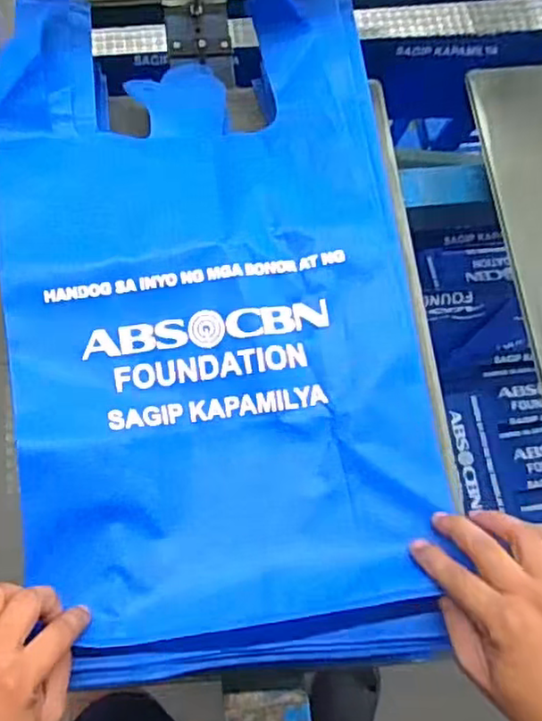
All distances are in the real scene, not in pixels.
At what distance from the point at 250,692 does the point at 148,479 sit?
22.8cm

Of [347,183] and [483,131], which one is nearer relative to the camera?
[347,183]

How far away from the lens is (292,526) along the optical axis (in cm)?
50.6

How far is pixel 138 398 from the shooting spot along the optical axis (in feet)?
1.664

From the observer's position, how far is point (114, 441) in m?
0.490

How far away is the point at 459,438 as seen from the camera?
1.469 metres

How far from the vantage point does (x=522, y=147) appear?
0.719 metres

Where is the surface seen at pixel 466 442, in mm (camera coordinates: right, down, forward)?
(414, 175, 1463)

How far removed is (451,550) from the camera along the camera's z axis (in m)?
0.483

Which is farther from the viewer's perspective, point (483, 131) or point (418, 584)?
point (483, 131)

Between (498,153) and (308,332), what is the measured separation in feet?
1.145

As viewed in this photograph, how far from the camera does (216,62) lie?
72.5 centimetres

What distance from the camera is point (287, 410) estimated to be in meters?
0.524

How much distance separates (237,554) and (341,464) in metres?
0.108

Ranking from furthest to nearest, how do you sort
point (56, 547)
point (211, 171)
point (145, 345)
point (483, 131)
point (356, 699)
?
point (356, 699)
point (483, 131)
point (211, 171)
point (145, 345)
point (56, 547)

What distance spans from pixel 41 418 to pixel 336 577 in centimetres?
25.4

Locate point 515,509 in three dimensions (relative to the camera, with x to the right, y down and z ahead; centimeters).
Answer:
(49.9, 30.7, 142.6)

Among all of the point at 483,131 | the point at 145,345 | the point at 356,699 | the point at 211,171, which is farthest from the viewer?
the point at 356,699

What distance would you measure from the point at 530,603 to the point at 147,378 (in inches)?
12.02

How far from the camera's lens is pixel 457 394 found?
146.0 cm

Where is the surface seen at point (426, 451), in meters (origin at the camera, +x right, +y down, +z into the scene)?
(0.117, 0.070, 0.517)

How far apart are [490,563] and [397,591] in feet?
0.236

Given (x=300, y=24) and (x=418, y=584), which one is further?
(x=300, y=24)
